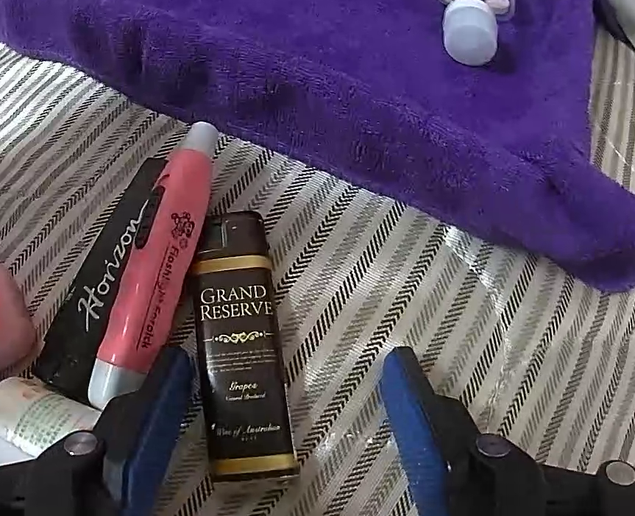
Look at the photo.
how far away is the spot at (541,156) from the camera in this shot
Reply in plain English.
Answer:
It's about 11.0 centimetres away.
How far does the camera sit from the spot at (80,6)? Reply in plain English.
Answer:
About 13.5 centimetres from the camera.
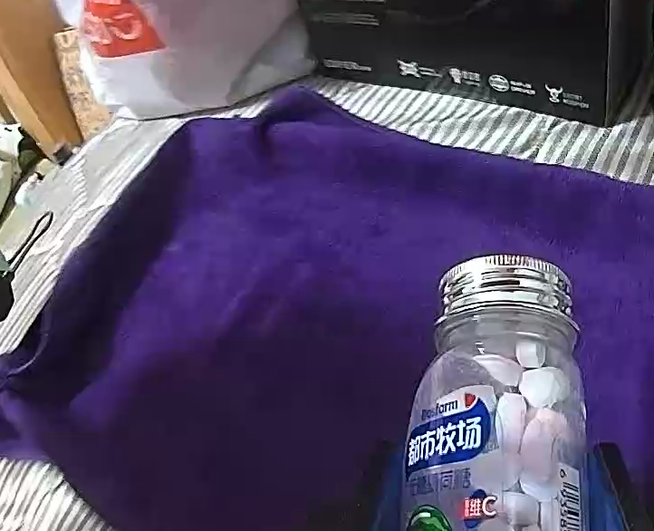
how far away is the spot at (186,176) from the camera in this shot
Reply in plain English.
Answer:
It's about 34.5 centimetres away.
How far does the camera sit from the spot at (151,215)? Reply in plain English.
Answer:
About 33.3 centimetres from the camera.
